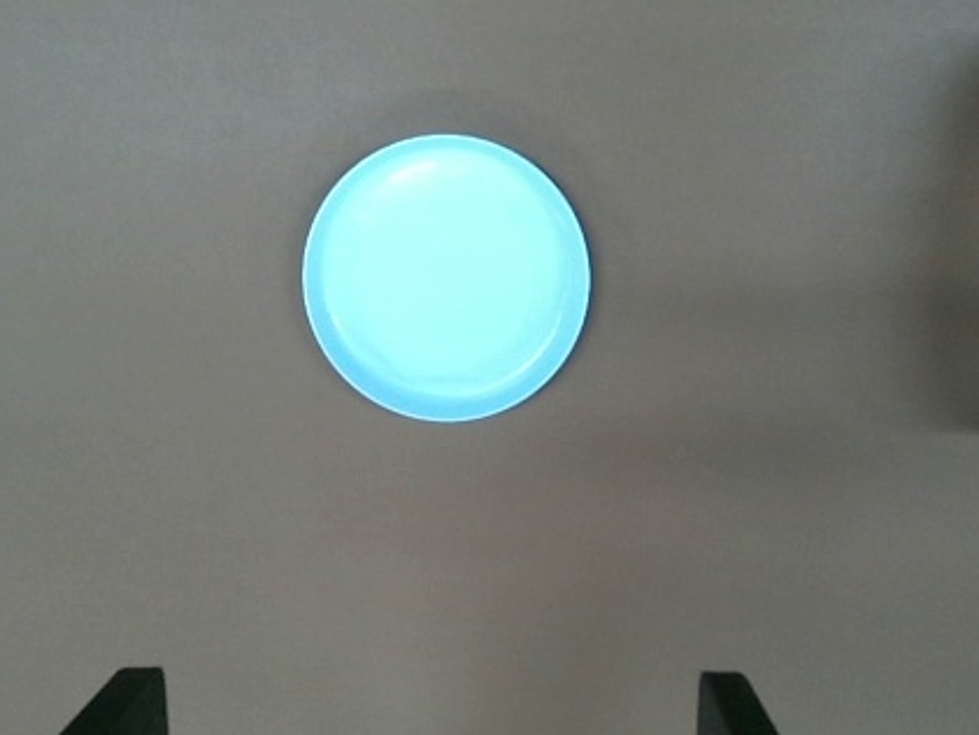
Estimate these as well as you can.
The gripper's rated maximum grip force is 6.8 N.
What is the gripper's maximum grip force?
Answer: The gripper's rated maximum grip force is 6.8 N.
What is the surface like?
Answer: It is a plain, flat, grayish-brown surface.
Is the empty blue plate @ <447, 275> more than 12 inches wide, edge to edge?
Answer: no
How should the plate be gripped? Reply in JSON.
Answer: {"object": "plate", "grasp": "pinch the rim", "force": "gentle", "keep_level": true}
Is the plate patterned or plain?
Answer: The plate is plain, with no printed pattern.
